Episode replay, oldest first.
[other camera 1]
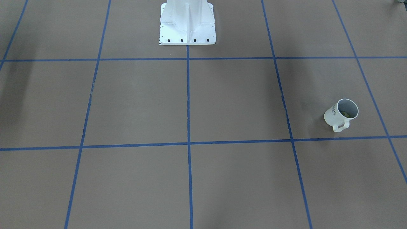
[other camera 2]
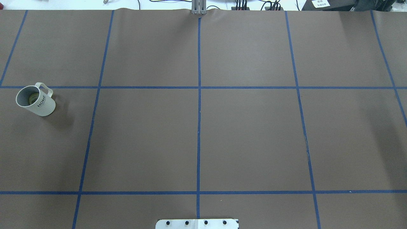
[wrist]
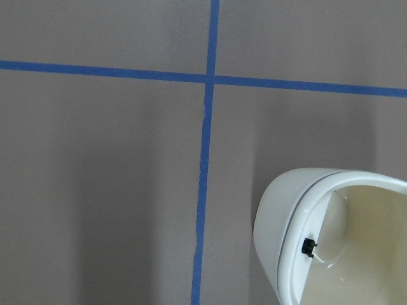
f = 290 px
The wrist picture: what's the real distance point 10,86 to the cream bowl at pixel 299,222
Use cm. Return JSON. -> {"result_cm": 34.2}
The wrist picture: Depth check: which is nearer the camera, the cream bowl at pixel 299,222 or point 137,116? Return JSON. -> {"result": "cream bowl at pixel 299,222"}
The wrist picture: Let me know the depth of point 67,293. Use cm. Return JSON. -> {"result_cm": 34.3}
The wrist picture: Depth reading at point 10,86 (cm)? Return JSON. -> {"result_cm": 33.8}
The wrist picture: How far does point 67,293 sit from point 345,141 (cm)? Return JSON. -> {"result_cm": 37.4}
